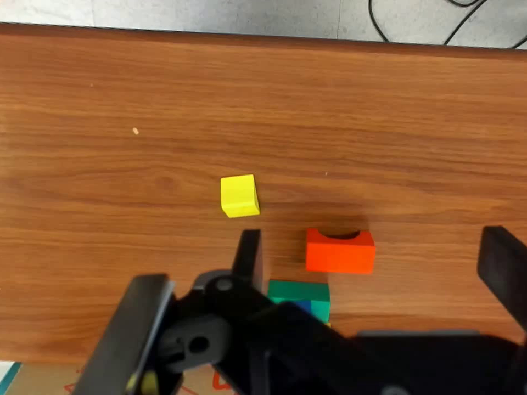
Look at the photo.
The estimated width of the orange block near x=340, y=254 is 0.031 m.
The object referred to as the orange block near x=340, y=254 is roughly 0.058 m long.
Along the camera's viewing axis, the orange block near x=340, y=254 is 0.345 m out.
